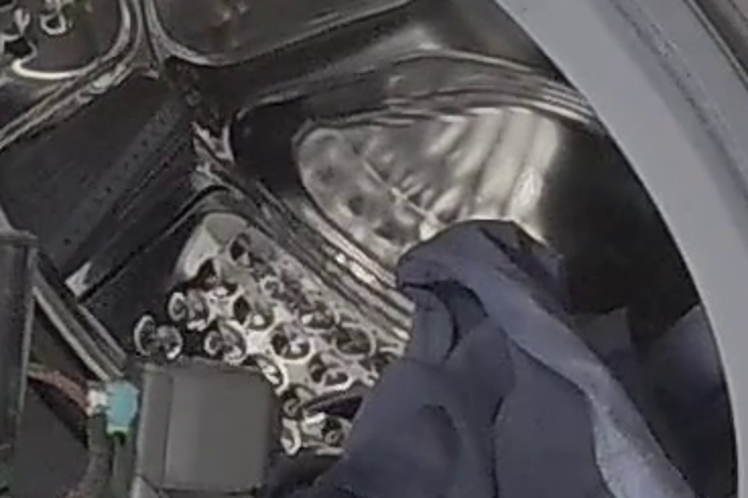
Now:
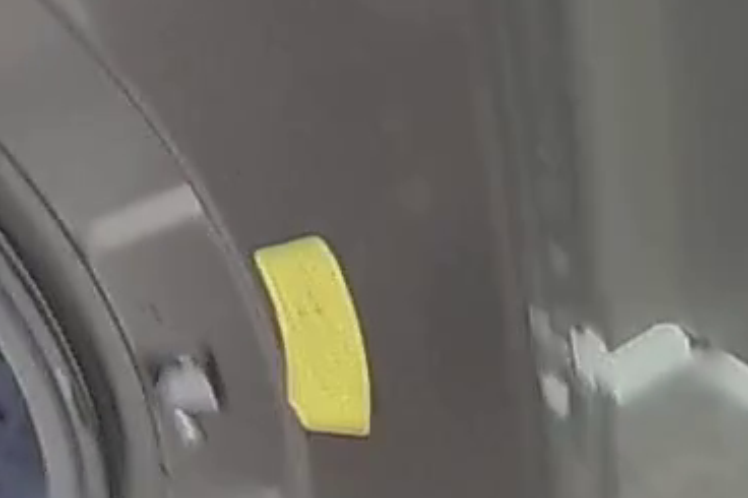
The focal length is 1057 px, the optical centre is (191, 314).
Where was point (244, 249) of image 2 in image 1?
out of view
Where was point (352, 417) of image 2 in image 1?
out of view
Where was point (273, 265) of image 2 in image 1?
out of view
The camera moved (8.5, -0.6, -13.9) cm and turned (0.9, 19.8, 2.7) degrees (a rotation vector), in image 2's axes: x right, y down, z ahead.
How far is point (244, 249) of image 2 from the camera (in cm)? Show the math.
Same point in image 1: out of view, so can't triangulate
Depth ≈ 26.6 cm
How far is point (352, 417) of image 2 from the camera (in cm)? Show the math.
Same point in image 1: out of view, so can't triangulate
Depth ≈ 28.6 cm
